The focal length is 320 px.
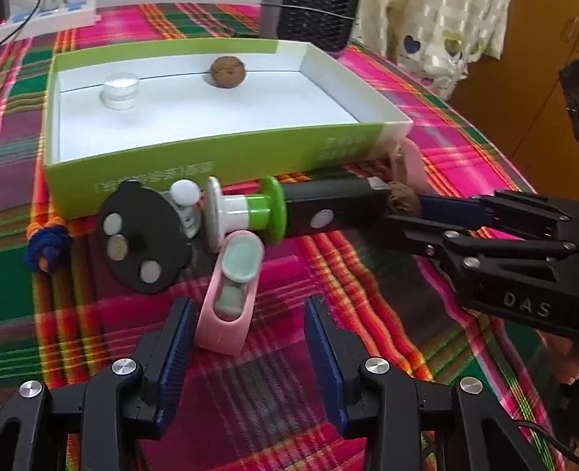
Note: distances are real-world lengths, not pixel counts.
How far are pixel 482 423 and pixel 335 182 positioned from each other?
5.17 inches

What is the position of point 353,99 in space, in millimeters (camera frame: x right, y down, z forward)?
(59, -119, 265)

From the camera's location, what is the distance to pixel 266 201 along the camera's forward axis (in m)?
0.141

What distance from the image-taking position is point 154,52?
0.706 feet

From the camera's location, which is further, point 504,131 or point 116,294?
point 504,131

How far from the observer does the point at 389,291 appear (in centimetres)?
16.3

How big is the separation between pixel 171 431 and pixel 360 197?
0.140 metres

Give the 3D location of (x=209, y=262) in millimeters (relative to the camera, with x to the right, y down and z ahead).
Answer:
(-36, 12, 144)

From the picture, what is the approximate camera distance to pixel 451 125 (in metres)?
0.351

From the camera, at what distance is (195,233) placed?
0.142 meters

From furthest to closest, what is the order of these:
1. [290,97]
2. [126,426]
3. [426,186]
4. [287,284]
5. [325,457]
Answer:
[290,97]
[426,186]
[287,284]
[325,457]
[126,426]

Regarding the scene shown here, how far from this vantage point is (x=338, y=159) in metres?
0.211

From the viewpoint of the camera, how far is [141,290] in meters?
0.117

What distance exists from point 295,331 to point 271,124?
0.154 meters

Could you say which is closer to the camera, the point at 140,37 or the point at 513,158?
the point at 140,37

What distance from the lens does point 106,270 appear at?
125 millimetres

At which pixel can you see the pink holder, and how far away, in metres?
(231, 296), 0.116 metres

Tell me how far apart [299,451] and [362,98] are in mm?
256

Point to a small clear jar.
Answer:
(119,91)
